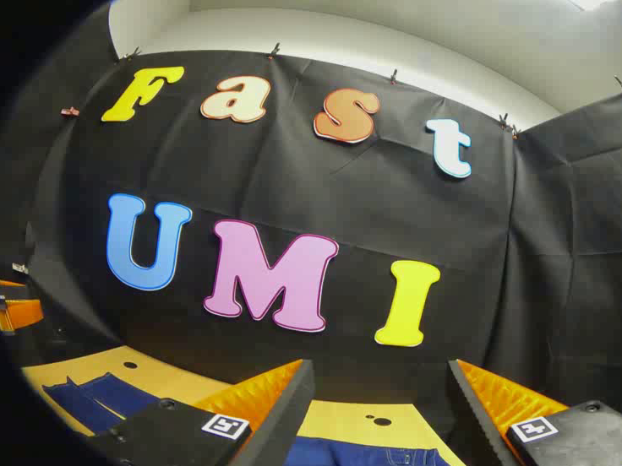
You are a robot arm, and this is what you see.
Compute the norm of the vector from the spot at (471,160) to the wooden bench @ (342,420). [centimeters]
Straight line: 108.8 cm.
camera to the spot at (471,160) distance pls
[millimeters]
828 mm or so.
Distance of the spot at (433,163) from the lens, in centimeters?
About 81.8 cm.
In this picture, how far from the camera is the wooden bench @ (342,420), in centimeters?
60.5 cm or so.
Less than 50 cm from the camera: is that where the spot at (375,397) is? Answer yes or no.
No.
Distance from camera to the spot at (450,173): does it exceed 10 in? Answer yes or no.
Yes.
